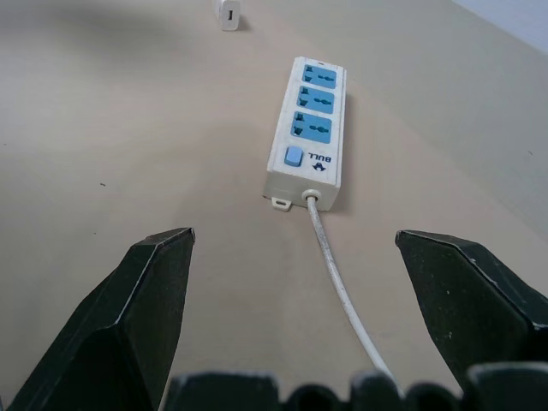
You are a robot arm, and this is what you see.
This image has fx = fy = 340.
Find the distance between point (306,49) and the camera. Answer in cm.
Maybe 44.7 centimetres.
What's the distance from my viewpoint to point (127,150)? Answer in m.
Approximately 0.283 metres.
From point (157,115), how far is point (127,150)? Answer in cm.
Around 5.3 centimetres, point to point.
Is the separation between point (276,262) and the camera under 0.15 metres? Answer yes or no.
no
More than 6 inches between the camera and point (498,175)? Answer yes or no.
yes
